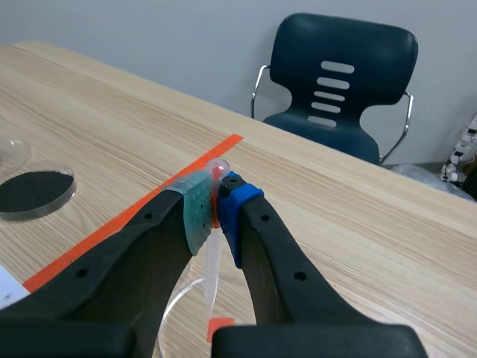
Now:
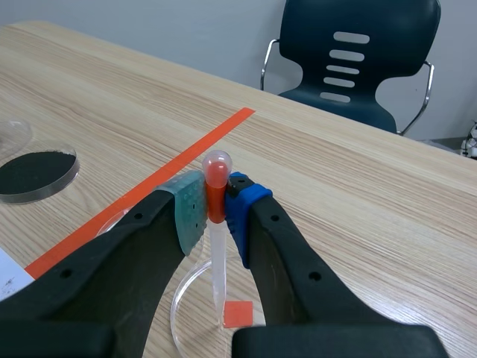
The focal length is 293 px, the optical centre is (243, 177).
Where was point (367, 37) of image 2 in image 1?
[352, 67]
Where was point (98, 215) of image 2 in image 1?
[92, 233]
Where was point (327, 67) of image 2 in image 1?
[315, 93]
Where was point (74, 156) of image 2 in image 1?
[71, 177]
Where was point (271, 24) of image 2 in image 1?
[263, 51]
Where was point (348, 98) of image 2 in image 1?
[334, 123]
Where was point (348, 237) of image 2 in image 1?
[323, 260]
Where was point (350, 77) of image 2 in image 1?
[336, 104]
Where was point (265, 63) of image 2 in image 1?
[256, 87]
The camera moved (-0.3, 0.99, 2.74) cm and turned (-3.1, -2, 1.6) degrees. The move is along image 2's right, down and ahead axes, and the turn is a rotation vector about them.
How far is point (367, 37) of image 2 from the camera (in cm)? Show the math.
Match in image 1: (352, 67)
Lens distortion: small
With the camera's turn undone = (352, 67) rotated by (3.1, 2, -1.6) degrees = (363, 44)
Shift in y = 44 - 37 = 7 px, too small to triangulate
Estimated depth ~ 88.8 cm
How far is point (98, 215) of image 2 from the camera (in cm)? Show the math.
Match in image 1: (92, 233)
Lens distortion: small
With the camera's turn undone = (92, 233) rotated by (3.1, 2, -1.6) degrees = (107, 220)
Shift in x = 107 - 98 = 9 px, too small to triangulate
Estimated depth ~ 27.4 cm
